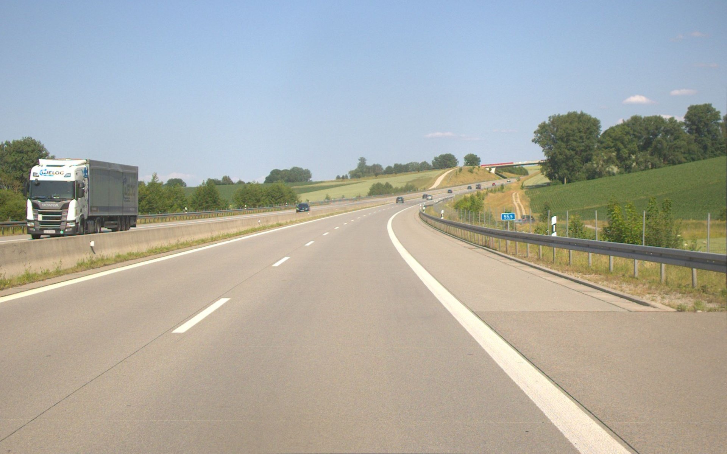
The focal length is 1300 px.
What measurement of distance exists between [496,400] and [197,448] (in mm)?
3062

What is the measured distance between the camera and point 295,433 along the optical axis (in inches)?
352

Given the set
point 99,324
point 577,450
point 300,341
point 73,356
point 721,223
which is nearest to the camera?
point 577,450

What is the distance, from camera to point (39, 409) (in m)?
9.81

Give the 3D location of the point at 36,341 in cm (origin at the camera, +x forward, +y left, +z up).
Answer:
(1480, 371, -134)

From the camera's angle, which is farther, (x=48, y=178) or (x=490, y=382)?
(x=48, y=178)

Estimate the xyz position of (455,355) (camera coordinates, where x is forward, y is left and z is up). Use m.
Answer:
(13.86, -1.01, -1.41)

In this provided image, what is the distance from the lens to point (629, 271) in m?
29.6

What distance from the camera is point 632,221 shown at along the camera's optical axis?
53871mm

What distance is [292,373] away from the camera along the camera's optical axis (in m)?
12.1

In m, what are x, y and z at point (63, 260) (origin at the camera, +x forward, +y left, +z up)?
(29.47, 6.77, -0.86)

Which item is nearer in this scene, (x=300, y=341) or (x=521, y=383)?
(x=521, y=383)

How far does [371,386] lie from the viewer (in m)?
11.3

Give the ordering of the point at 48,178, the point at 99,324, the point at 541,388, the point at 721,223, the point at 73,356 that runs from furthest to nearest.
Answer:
the point at 48,178, the point at 721,223, the point at 99,324, the point at 73,356, the point at 541,388

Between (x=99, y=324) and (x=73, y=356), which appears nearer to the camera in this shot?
(x=73, y=356)

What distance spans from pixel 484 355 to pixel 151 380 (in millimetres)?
3860

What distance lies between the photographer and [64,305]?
20.1 meters

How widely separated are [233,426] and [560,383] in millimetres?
3578

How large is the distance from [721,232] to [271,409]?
69.4 ft

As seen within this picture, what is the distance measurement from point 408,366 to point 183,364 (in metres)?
2.21

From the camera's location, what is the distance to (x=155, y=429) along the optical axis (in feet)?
29.4

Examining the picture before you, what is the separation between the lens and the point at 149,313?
61.8ft

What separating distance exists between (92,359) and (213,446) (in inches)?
200
